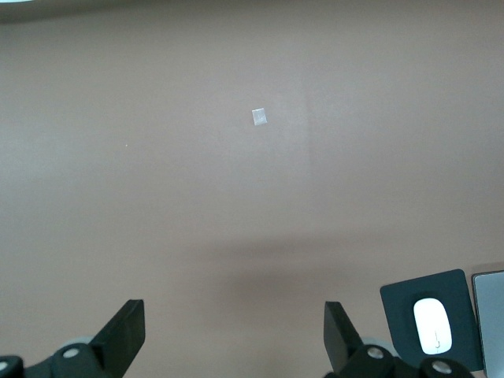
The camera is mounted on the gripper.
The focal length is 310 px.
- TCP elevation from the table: 44.5 cm
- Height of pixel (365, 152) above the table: 0.0 cm
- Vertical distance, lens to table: 60.2 cm
